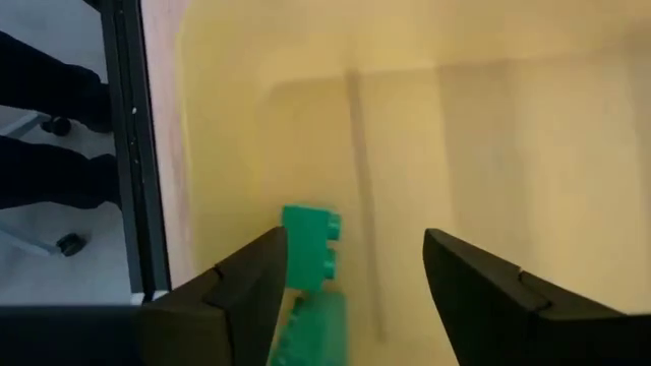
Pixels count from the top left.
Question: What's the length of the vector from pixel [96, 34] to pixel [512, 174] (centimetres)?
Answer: about 127.8 centimetres

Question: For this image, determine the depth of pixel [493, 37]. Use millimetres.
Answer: about 158 millimetres

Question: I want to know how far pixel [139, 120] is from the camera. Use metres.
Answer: about 0.164 metres

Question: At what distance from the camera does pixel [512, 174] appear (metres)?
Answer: about 0.158 metres

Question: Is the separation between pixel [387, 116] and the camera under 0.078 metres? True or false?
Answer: false

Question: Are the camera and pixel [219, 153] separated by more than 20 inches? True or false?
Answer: false

